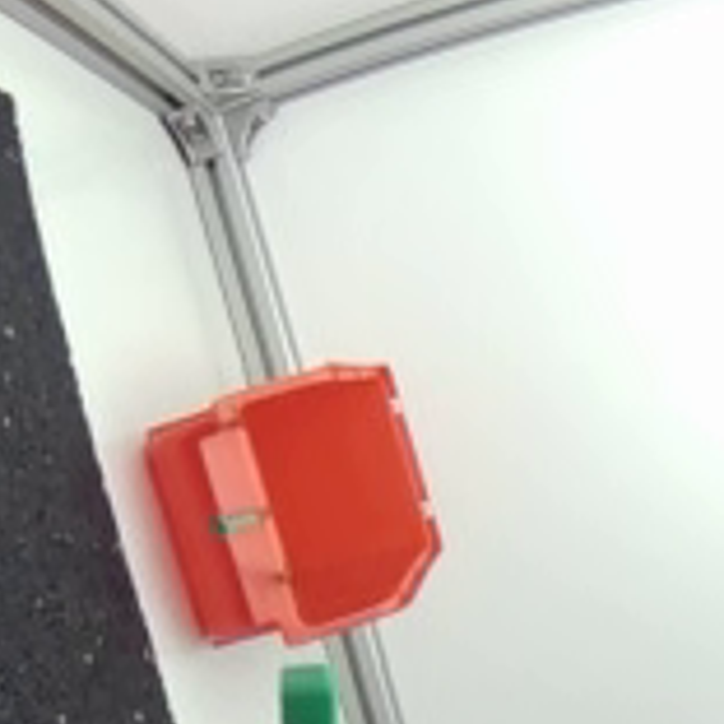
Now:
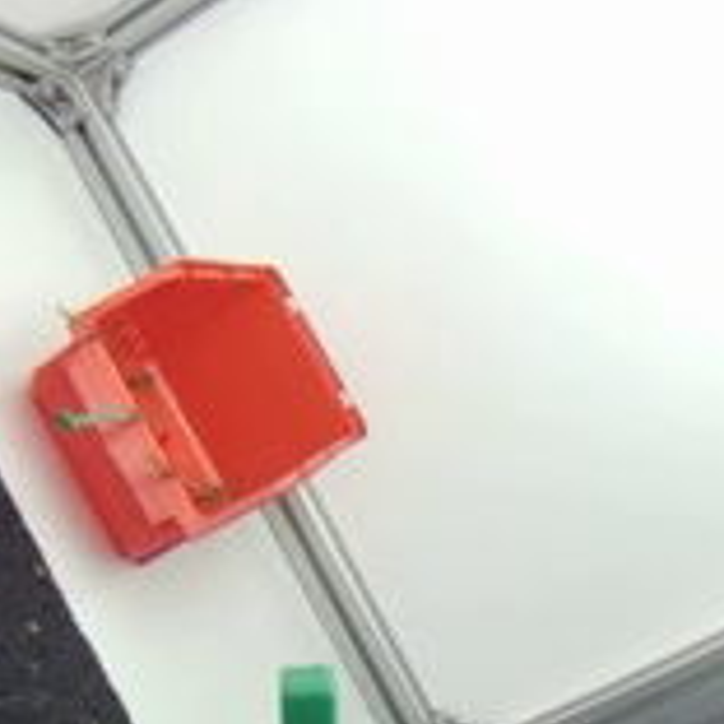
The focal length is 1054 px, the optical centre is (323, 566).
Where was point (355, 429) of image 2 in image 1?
[431, 542]
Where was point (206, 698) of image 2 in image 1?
out of view
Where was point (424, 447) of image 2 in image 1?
[477, 561]
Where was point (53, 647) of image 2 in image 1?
out of view
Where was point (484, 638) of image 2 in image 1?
out of view
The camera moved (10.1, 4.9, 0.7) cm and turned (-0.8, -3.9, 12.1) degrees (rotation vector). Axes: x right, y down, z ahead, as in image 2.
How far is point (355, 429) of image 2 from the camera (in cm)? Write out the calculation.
Same point in image 1: (431, 542)
Lens distortion: small
Corrected for the turn = (431, 542) rotated by (0.8, 3.9, -12.1) degrees = (495, 497)
Disparity in x = 495 - 355 = 140 px
Pixels from centre = 495 - 323 = 172 px
Depth = (focal length × move right - pixels from centre × move ahead) / disparity = (1054 × 10.1 - 172 × 0.7) / 140 = (10645.4 - 120.4) / 140 = 10525 / 140 = 75.2 cm
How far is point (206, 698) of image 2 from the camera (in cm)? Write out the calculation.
Same point in image 1: out of view, so can't triangulate
Depth ≈ 64.1 cm
